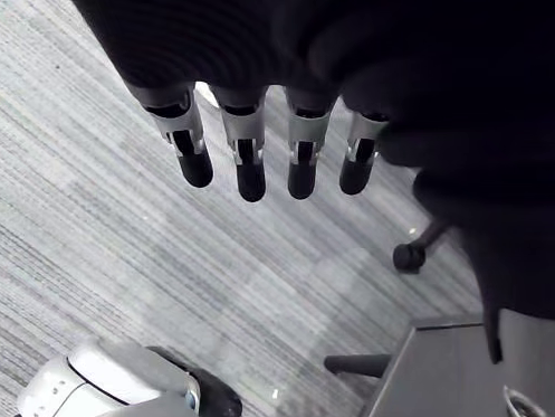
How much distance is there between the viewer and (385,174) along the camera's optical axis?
2.451ft

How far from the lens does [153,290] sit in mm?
577

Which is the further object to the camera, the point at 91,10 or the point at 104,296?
the point at 104,296

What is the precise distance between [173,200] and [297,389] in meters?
0.401

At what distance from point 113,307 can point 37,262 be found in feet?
0.422

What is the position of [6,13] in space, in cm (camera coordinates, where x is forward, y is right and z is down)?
(64.0, -44.4, -31.8)

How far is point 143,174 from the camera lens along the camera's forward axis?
0.625 meters

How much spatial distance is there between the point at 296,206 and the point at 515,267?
624mm

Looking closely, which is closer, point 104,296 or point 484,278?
point 484,278

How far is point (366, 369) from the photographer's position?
0.487 meters

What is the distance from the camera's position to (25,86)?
61.7cm

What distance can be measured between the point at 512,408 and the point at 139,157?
2.133 ft

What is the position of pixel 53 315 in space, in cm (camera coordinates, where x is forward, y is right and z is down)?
(54.3, -33.7, 16.4)

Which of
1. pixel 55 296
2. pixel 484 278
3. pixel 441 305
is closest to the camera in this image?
pixel 484 278

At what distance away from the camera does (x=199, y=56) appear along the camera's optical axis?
0.078m

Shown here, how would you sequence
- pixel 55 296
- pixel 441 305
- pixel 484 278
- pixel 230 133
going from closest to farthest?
pixel 484 278 → pixel 230 133 → pixel 55 296 → pixel 441 305

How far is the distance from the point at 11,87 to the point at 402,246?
737 millimetres

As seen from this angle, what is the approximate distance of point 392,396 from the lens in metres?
0.363

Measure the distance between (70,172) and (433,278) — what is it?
718mm

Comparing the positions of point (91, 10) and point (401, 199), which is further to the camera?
point (401, 199)

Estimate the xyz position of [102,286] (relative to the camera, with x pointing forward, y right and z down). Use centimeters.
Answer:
(56.6, -27.6, 12.6)

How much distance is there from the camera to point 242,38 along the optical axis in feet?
0.231

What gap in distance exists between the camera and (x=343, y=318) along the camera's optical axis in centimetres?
63.4
